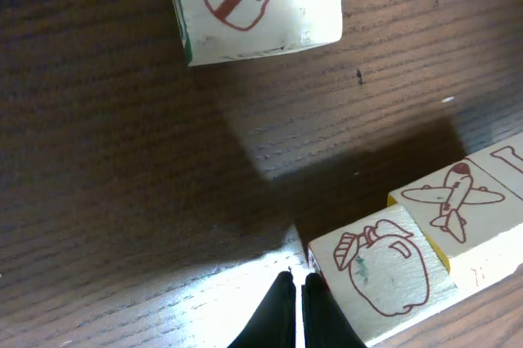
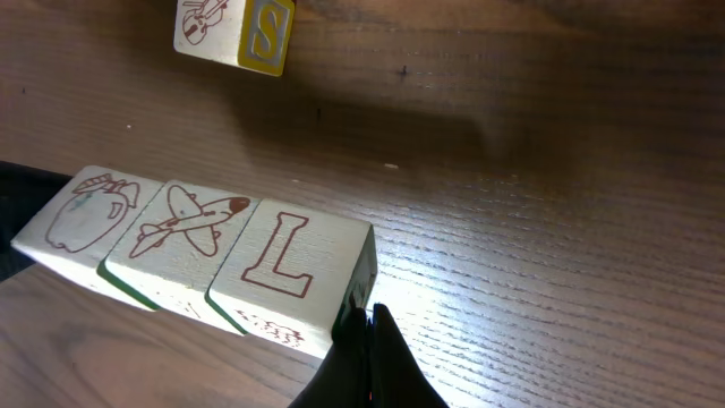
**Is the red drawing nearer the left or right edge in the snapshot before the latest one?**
right

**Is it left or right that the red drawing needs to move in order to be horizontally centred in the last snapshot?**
right

